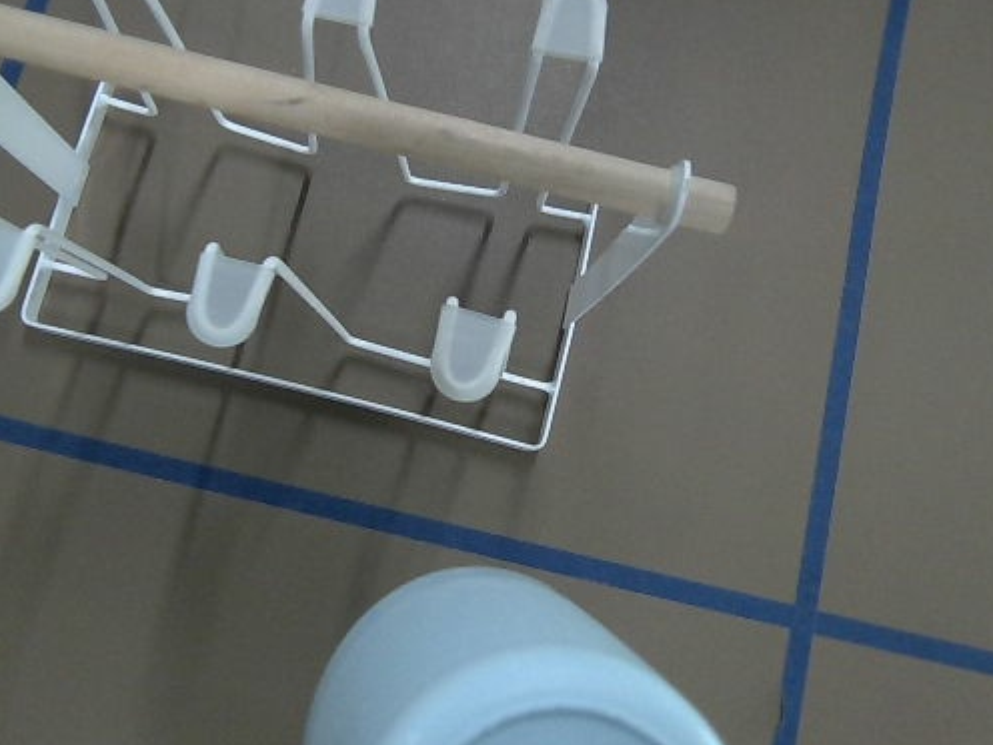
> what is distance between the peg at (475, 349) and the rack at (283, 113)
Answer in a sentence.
From the peg to the rack it is 80 mm.
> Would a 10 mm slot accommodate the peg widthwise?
No
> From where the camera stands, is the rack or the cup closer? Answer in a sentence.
When the rack and the cup are compared by distance to the camera, the closer is the cup.
